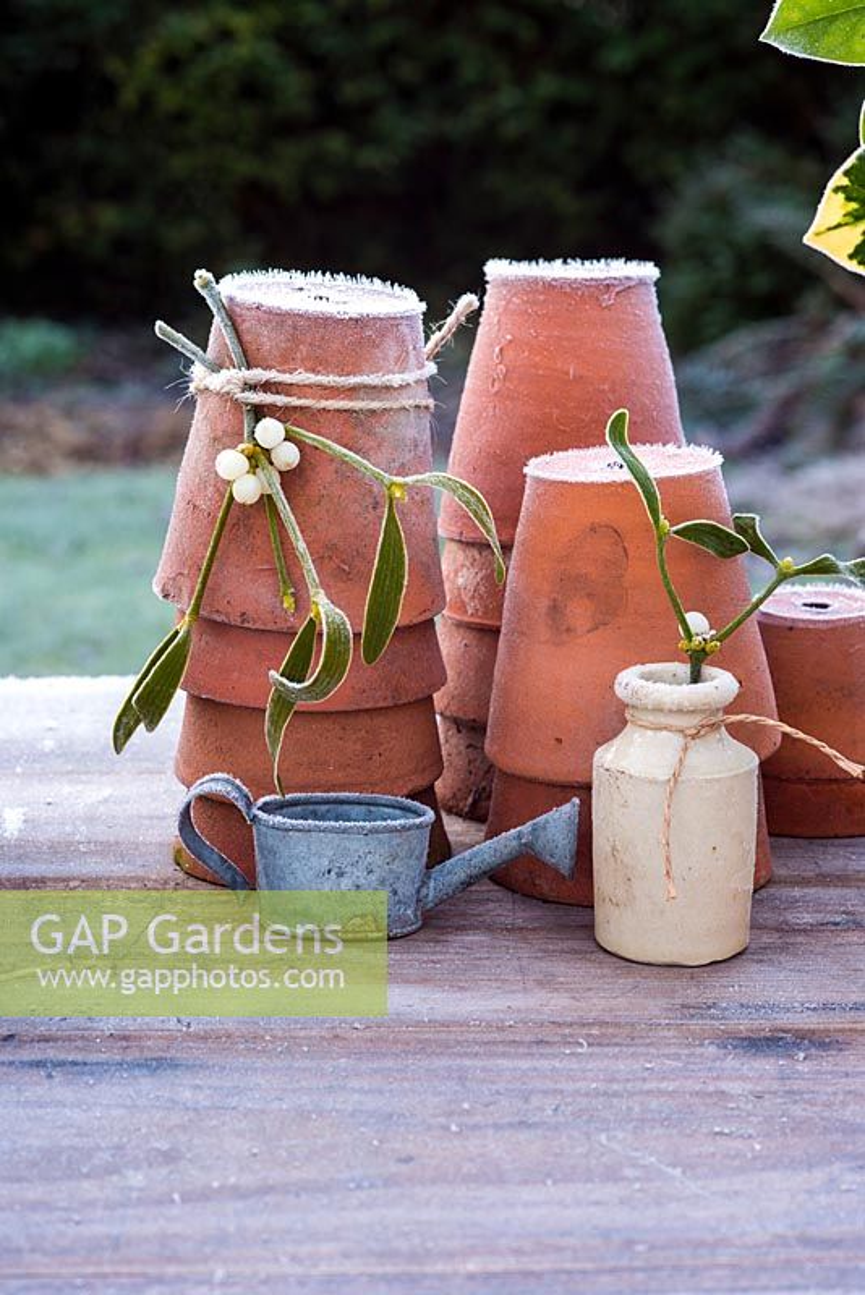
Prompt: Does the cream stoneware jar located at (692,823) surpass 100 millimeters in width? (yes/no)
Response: No

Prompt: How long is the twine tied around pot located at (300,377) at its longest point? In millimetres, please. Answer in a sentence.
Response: That's around 89 millimeters.

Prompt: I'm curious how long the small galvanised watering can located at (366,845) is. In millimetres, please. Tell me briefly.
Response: About 118 millimeters.

